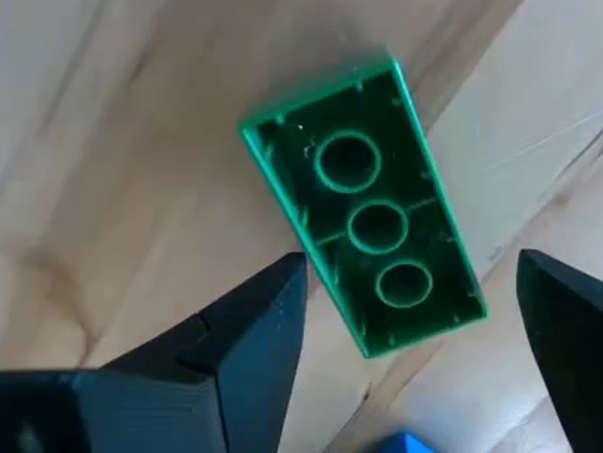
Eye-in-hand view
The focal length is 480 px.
How should I move, left or right, to get my gripper in line with the green block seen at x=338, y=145? Tell me briefly.
=> Left.
How much distance separates the camera from the green block in meters? Tell me briefly.
=> Roughly 0.097 m.
In the gripper frame, how far must I translate up or down so I'm aligned with the green block in meters? Answer in a sentence.
=> Moving 0.030 m up aligns it.
